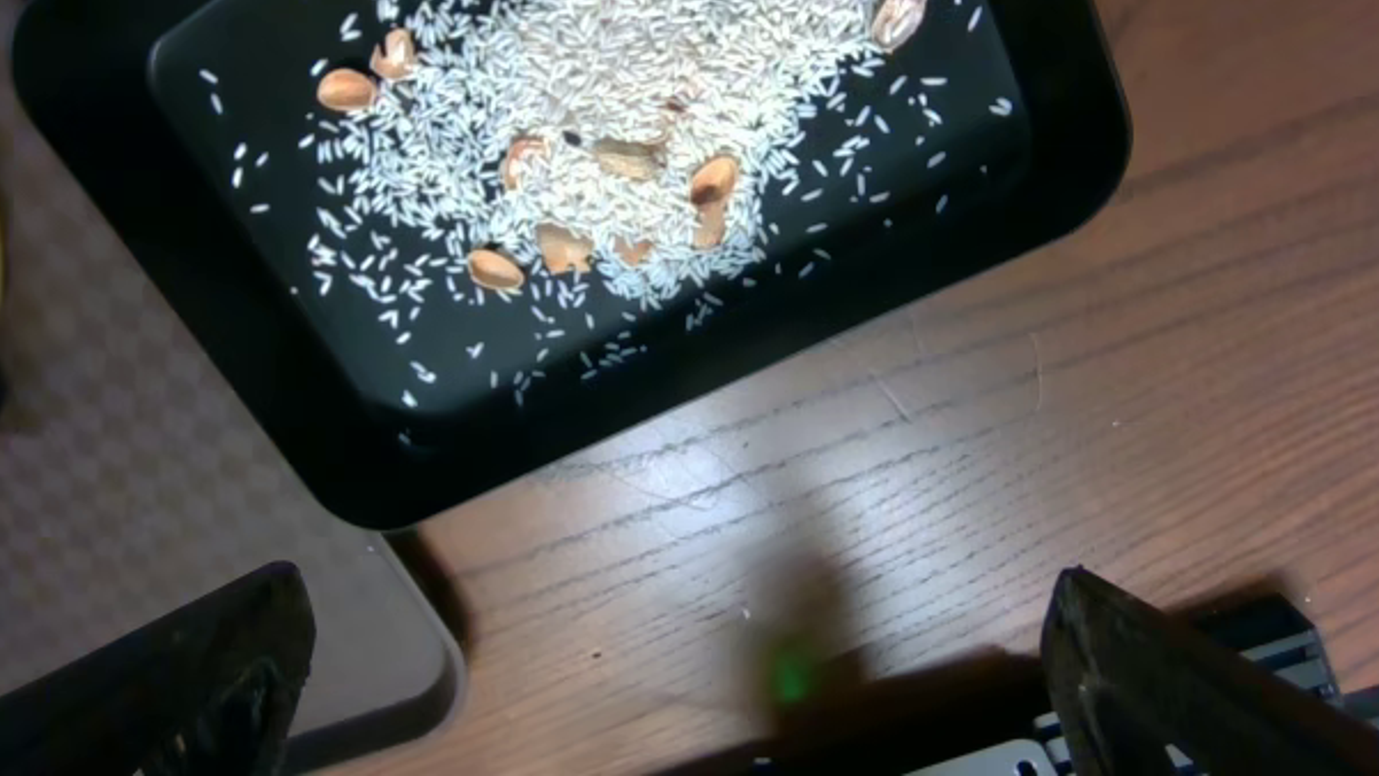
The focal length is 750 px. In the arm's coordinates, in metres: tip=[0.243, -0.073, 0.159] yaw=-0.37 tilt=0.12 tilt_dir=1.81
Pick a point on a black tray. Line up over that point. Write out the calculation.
Black tray: pixel (370, 453)
Going straight down, the gripper lands at: (704, 300)
Gap right in the picture: about -0.124 m
Gap up in the picture: about -0.060 m
Picture right, in the arm's axes = (cos(yaw), sin(yaw)) = (cos(-0.37), sin(-0.37)) = (0.932, -0.362)
Picture up, in the arm's axes = (-sin(yaw), cos(yaw)) = (0.362, 0.932)
Move = gap right * picture right + gap up * picture up = -0.124 * (0.932, -0.362) + (-0.060) * (0.362, 0.932) = (-0.137, -0.011) m
Goal = tip + move = (0.243, -0.073) + (-0.137, -0.011) = (0.106, -0.084) m
Distance to move = sqrt((-0.137)^2 + (-0.011)^2) = 0.137 m
Lined up before moving (within 0.02 m)? 0.137 >= 0.02, so no
